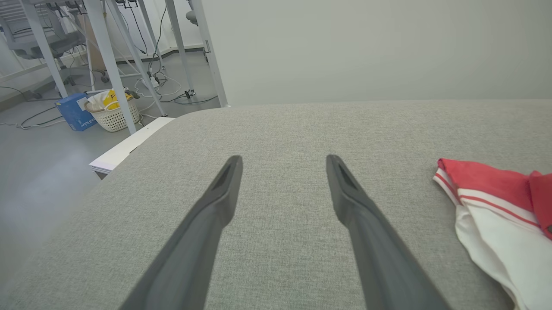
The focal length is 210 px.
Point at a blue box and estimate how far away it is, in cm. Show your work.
Location: (79, 119)
Endpoints: (69, 96), (83, 129)
Size in pixels = sqrt((83 - 69)^2 + (129 - 96)^2) = 36 px
True size ≈ 22.6 cm
Depth = focal length * true size / size in pixels = 210 * 22.6 / 36 = 131.8 cm
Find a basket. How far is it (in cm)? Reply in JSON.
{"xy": [110, 119], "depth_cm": 124.0}
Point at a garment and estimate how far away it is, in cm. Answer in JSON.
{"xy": [501, 198], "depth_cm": 17.4}
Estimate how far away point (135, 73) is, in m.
2.293
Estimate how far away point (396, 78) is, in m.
0.582
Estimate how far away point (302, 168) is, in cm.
26.1
